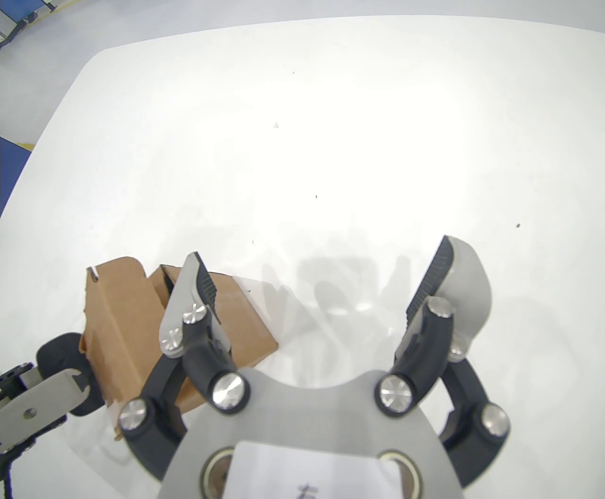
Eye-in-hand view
### Range to the point at x=528, y=162? A rough figure will do.
19 centimeters

### How far is it from the point at x=453, y=423 over to the point at x=407, y=22? A rough figure will do.
37 centimeters

### Are the camera and the point at x=275, y=167 separated by more than 10 centimeters?
yes

